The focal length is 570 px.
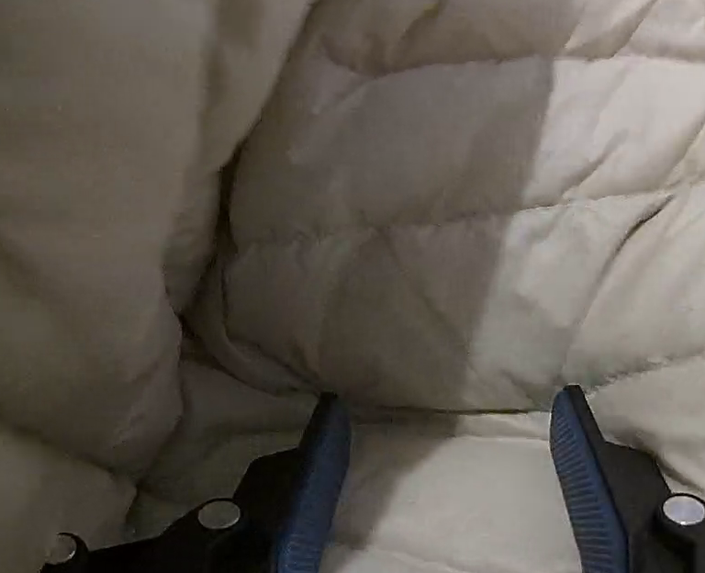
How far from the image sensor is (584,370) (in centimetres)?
10.6

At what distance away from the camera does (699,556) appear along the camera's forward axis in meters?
0.057

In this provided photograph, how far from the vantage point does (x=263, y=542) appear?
7.4 cm

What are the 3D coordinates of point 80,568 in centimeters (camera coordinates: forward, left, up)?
(6.6, 4.0, -3.9)

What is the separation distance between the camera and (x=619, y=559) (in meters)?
0.064

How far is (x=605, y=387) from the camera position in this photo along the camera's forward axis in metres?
0.106

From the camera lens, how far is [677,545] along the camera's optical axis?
0.062 meters

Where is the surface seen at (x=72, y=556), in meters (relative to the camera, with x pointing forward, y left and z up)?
(0.068, 0.042, -0.039)

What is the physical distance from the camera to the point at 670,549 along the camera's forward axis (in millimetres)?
62

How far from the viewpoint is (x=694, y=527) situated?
62mm

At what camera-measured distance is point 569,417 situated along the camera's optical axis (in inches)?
3.73
